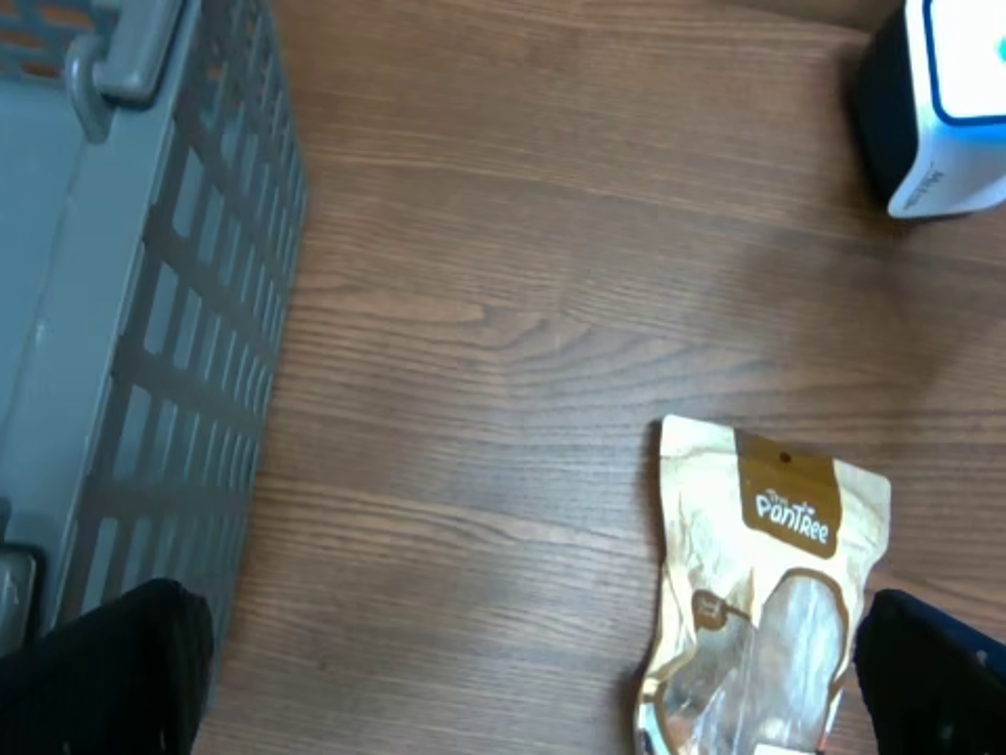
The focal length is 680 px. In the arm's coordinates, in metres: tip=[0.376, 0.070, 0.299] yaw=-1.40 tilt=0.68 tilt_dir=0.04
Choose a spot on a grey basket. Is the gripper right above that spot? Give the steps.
Grey basket: pixel (63, 315)
Spot straight below the gripper: (471, 551)
Offset right in the image ≈ -0.097 m
Offset up in the image ≈ 0.058 m
Image right, in the arm's axes = (cos(yaw), sin(yaw)) = (cos(-1.40), sin(-1.40)) = (0.170, -0.985)
Image up, in the arm's axes = (-sin(yaw), cos(yaw)) = (0.985, 0.170)
Move = offset right * image right + offset up * image up = -0.097 * (0.170, -0.985) + 0.058 * (0.985, 0.170) = (0.041, 0.105) m
Goal = tip + move = (0.376, 0.070) + (0.041, 0.105) = (0.417, 0.175) m
Length of the move = sqrt(0.041^2 + 0.105^2) = 0.113 m
Lined up (within 0.02 m)? 0.113 >= 0.02, so no
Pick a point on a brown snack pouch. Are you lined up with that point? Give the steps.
Brown snack pouch: pixel (766, 588)
Spot straight below the gripper: (471, 551)
Offset right in the image ≈ 0.155 m
Offset up in the image ≈ -0.018 m
Image right, in the arm's axes = (cos(yaw), sin(yaw)) = (cos(-1.40), sin(-1.40)) = (0.170, -0.985)
Image up, in the arm's axes = (-sin(yaw), cos(yaw)) = (0.985, 0.170)
Move = offset right * image right + offset up * image up = 0.155 * (0.170, -0.985) + (-0.018) * (0.985, 0.170) = (0.009, -0.156) m
Goal = tip + move = (0.376, 0.070) + (0.009, -0.156) = (0.385, -0.086) m
Length of the move = sqrt(0.009^2 + (-0.156)^2) = 0.156 m
Lined up (within 0.02 m)? 0.156 >= 0.02, so no
